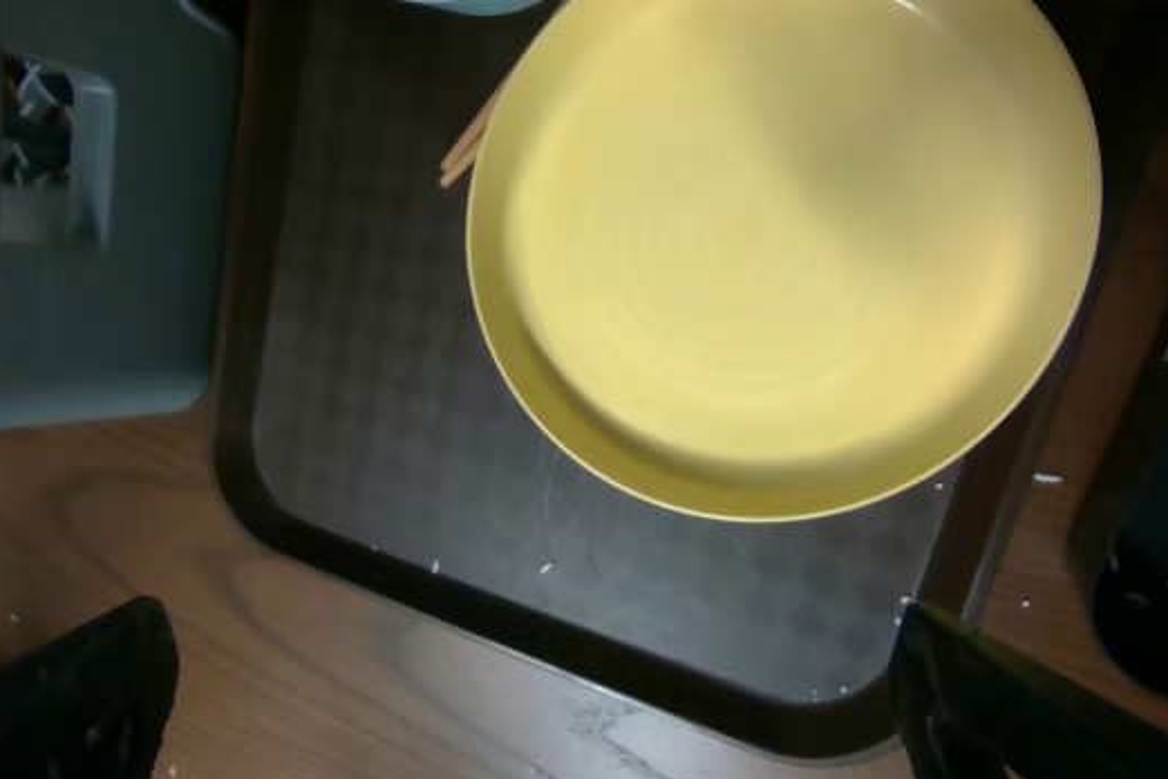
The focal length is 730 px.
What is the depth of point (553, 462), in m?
0.28
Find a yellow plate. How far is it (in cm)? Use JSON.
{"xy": [786, 191], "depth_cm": 23.6}
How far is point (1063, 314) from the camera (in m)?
0.20
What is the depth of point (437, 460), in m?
0.30
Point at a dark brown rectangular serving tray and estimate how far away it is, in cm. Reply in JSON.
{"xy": [392, 477], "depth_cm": 30.4}
